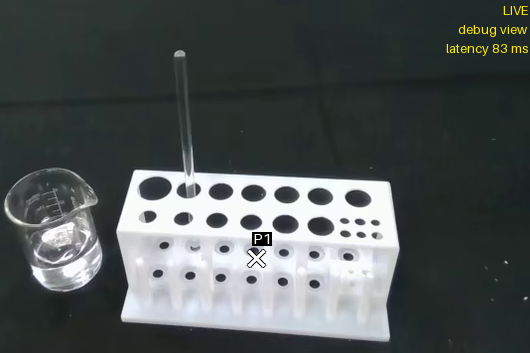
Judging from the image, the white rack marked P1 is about 0.227 m long.
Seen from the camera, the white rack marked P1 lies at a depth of 0.509 m.
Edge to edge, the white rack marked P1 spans 0.132 m.
